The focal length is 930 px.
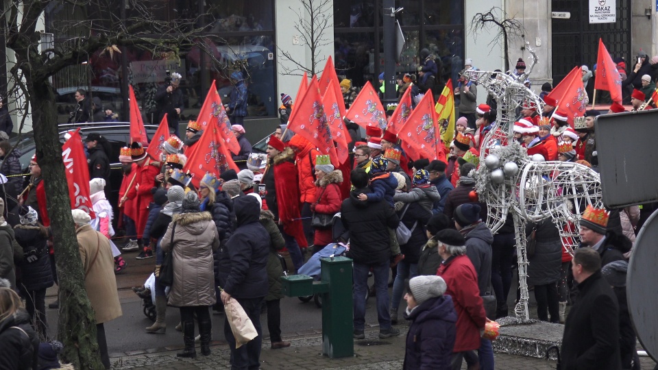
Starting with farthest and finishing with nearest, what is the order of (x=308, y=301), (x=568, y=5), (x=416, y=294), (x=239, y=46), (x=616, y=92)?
1. (x=568, y=5)
2. (x=239, y=46)
3. (x=616, y=92)
4. (x=308, y=301)
5. (x=416, y=294)

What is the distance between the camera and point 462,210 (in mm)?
8023

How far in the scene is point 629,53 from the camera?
1172 inches

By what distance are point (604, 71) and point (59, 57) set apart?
1158cm

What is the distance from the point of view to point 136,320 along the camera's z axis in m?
10.3

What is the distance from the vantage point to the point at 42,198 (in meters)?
11.6

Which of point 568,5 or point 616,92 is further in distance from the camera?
point 568,5

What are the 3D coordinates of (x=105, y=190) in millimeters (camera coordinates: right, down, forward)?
(-3363, 88, 13930)

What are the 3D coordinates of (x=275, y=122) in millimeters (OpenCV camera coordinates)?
(-1419, -1654, 24453)

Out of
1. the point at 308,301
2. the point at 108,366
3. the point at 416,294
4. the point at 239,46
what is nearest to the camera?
the point at 416,294

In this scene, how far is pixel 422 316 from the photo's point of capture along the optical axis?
20.5 ft

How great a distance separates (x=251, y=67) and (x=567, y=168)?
1627 cm

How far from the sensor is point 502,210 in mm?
8797

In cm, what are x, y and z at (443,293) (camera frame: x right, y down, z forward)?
(78, 74, 635)

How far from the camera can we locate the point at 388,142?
39.5 feet

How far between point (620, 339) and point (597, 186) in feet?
8.93

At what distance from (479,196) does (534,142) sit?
13.9 ft

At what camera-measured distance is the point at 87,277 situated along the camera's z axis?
8359mm

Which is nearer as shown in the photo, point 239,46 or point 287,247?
point 287,247

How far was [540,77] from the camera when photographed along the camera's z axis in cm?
2750

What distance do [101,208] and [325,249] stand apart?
115 inches

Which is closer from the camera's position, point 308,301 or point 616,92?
point 308,301

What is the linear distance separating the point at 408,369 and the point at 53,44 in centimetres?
639
